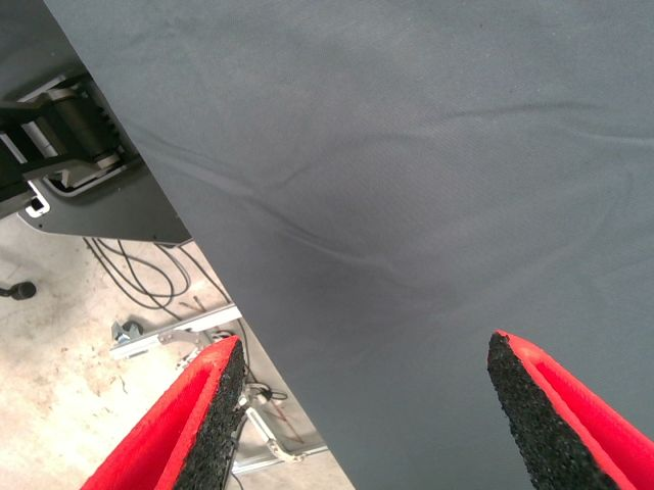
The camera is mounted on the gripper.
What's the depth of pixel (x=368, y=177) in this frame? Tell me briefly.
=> Its depth is about 274 mm.
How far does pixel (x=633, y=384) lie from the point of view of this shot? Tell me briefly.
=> It's roughly 349 mm from the lens.
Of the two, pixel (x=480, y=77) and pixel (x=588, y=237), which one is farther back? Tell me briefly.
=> pixel (x=588, y=237)
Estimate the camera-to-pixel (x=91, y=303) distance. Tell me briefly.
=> It's 1486 mm away.
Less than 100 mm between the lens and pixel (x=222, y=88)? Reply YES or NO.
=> NO
